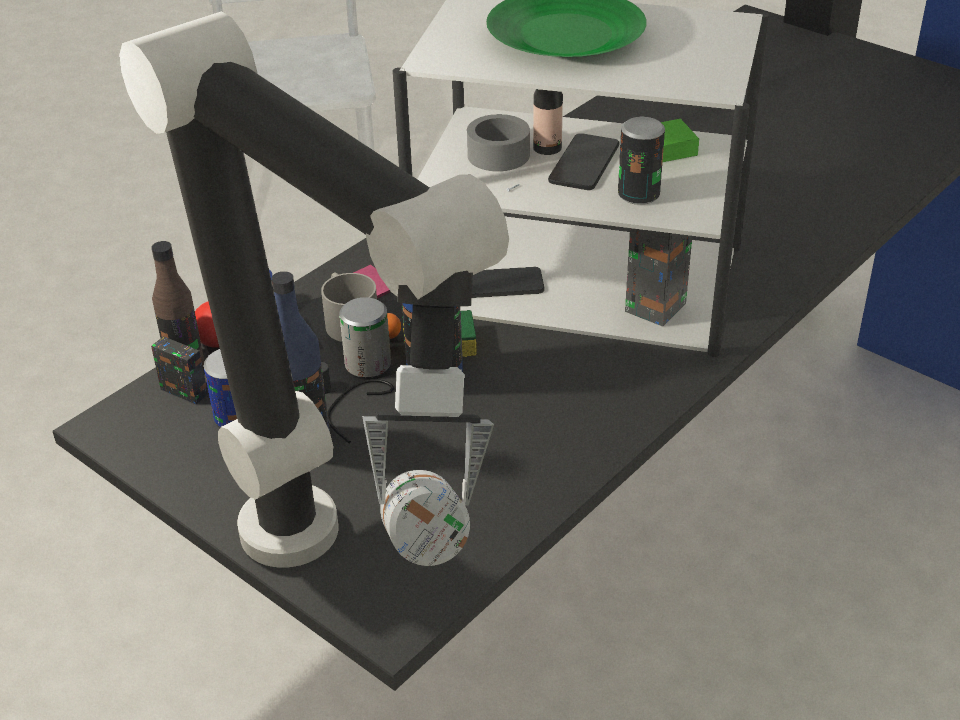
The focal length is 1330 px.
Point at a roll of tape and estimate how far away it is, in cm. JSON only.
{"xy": [498, 142], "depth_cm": 213.1}
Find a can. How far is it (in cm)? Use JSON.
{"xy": [365, 337], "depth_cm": 204.9}
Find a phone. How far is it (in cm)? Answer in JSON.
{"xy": [584, 161], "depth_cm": 215.6}
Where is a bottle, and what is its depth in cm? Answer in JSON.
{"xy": [547, 121], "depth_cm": 215.2}
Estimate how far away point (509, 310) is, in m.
2.224
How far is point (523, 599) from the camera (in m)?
2.812
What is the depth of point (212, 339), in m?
2.134
